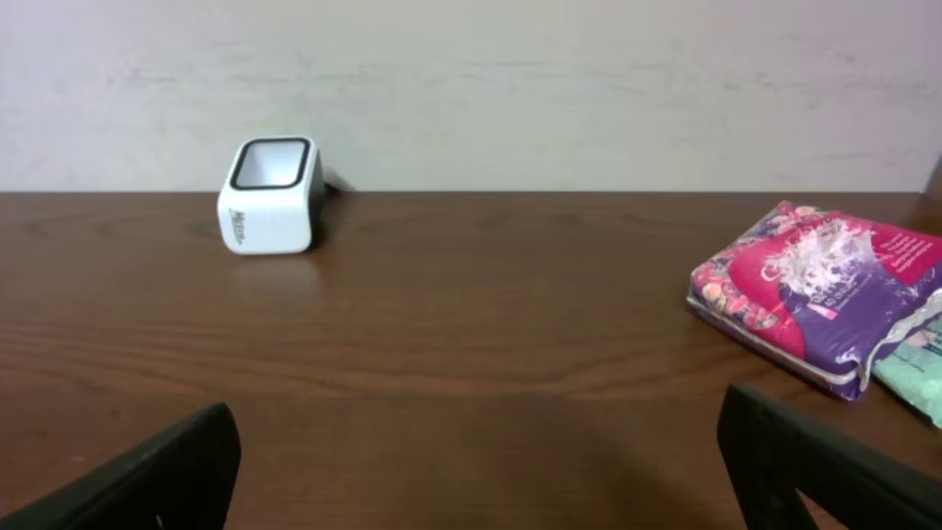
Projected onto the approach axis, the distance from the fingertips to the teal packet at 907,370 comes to 0.179 metres.
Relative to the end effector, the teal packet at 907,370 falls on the right.
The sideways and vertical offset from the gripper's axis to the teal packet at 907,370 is 0.282 metres to the right and 0.118 metres down.
